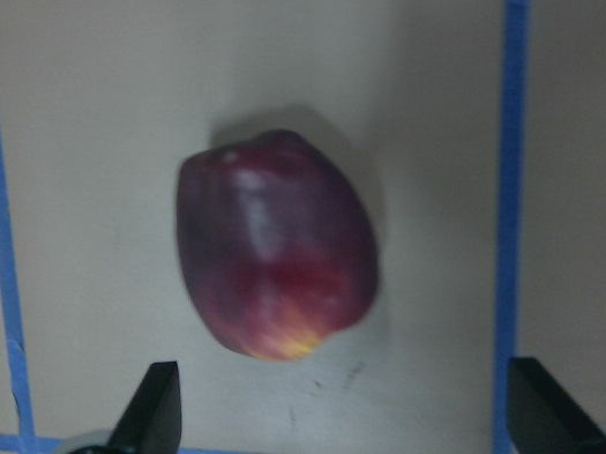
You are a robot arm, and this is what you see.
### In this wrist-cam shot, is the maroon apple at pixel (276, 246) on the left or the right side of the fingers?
Should be left.

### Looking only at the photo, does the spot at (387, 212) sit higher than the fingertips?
Yes.

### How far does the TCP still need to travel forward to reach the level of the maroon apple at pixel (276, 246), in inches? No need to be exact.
Around 2 inches forward.

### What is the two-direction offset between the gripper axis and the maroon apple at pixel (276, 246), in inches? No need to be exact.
Move the gripper 1 inch left and 1 inch up.

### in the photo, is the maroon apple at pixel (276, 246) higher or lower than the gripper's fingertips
In the photo, the maroon apple at pixel (276, 246) appears higher than the gripper's fingertips.

